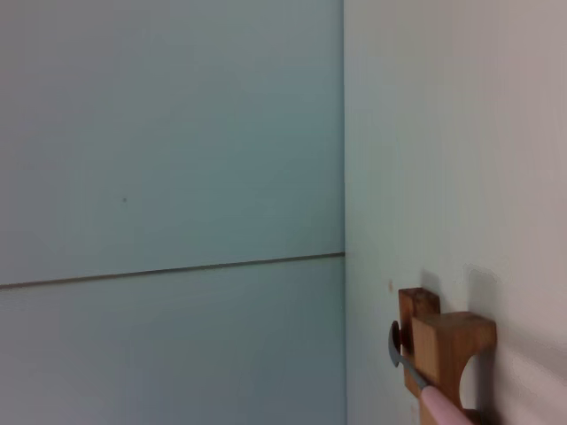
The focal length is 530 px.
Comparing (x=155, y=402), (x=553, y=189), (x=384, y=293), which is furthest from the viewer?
(x=155, y=402)

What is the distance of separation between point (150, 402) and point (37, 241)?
202 mm

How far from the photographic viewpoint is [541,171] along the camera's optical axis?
208 millimetres

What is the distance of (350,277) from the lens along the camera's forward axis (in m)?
0.55

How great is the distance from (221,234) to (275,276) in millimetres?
73

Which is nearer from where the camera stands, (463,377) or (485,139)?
(485,139)

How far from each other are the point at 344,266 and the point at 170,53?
277 millimetres

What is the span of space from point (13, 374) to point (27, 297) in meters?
0.08

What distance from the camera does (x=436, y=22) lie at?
0.30 meters

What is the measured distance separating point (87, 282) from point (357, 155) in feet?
0.96

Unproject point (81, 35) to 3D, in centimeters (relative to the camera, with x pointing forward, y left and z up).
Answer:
(50.2, 19.2, 16.5)

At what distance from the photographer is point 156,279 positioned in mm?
547

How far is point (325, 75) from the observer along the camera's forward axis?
1.759 ft

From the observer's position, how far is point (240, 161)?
53.8 centimetres

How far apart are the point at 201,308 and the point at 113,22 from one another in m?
0.29

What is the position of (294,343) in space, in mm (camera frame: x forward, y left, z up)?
(582, -6, -141)

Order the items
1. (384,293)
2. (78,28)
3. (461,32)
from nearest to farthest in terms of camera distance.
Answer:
(461,32), (384,293), (78,28)

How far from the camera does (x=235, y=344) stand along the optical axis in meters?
0.57

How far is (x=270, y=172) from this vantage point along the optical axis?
21.42 inches

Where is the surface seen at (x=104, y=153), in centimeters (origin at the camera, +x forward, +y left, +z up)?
(52.0, 17.8, 5.8)

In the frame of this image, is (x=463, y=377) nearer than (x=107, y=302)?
Yes

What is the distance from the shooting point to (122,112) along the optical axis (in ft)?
1.70
